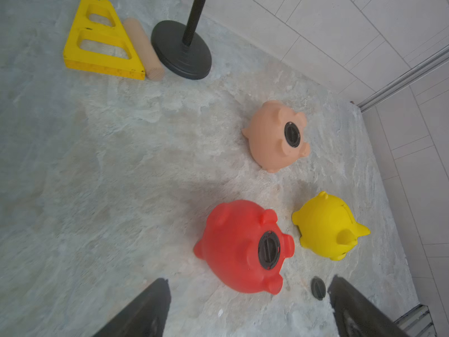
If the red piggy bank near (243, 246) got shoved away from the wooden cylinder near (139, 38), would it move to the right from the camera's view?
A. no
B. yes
B
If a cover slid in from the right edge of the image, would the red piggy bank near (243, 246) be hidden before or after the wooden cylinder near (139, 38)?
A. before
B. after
A
